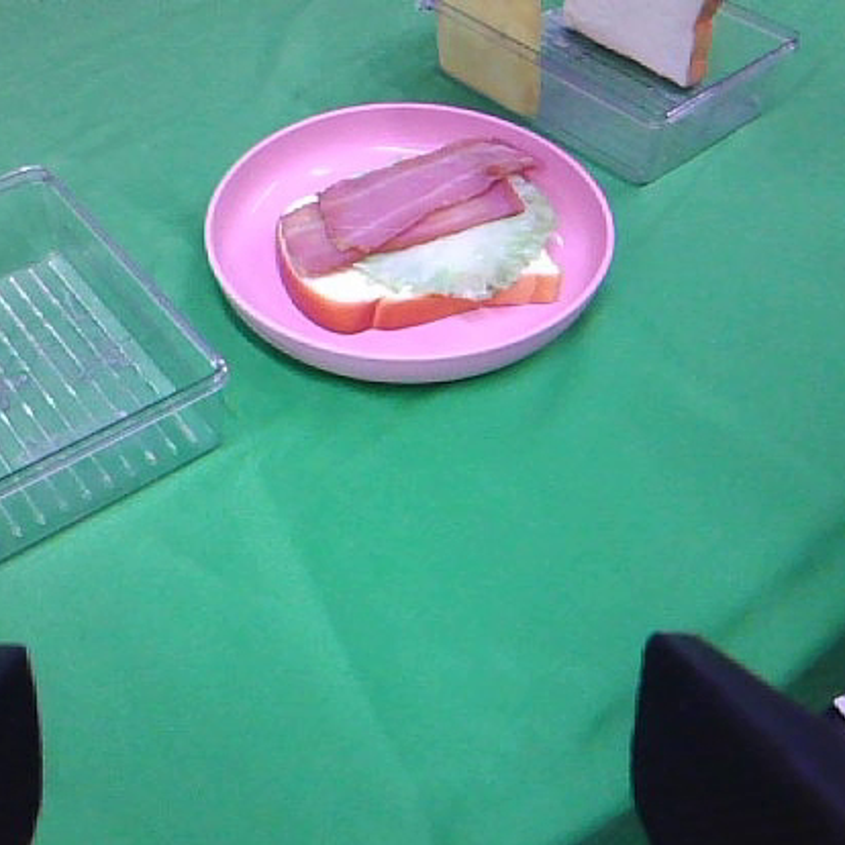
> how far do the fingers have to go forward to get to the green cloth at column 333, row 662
23.7 cm from the fingertips.
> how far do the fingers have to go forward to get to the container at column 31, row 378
37.6 cm from the fingertips.
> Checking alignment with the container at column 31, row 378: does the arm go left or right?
Looks like left.
